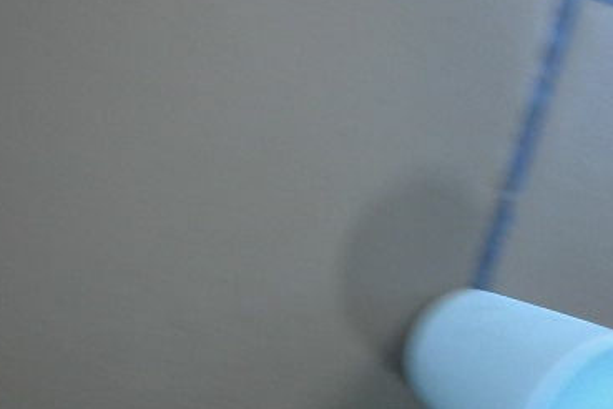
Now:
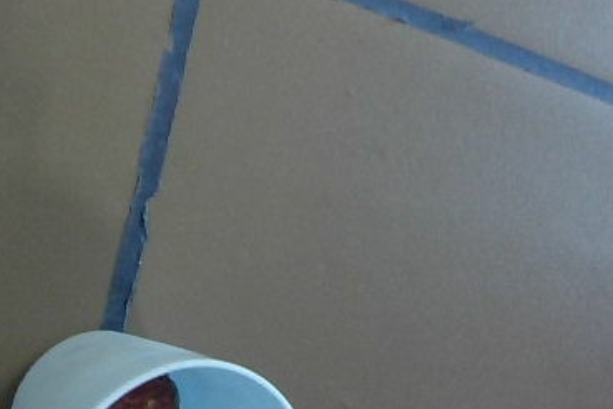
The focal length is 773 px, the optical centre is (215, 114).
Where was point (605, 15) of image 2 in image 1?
out of view
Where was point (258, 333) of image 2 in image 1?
[572, 291]
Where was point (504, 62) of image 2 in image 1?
out of view
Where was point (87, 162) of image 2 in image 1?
[476, 165]
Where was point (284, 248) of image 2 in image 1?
[597, 229]
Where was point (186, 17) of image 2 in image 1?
[553, 50]
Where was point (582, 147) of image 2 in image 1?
out of view
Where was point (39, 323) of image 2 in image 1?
[435, 282]
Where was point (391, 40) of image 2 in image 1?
out of view
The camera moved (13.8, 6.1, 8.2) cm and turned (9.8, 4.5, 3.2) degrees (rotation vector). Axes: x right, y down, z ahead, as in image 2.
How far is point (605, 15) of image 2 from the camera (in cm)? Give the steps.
Same point in image 1: out of view, so can't triangulate
Estimated depth ≈ 38.8 cm
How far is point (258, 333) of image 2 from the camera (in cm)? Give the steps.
Same point in image 1: (572, 291)
Lens distortion: small
With the camera's turn undone = (572, 291) rotated by (-9.8, -4.5, -3.2) degrees = (530, 409)
Parallax in x = 530 - 258 = 272 px
Pixels from centre = 530 - 215 = 315 px
Depth = (focal length × move right - pixels from centre × move ahead) / parallax = (773 × 13.8 - 315 × 8.2) / 272 = (10667.4 - 2583) / 272 = 8084.4 / 272 = 29.7 cm
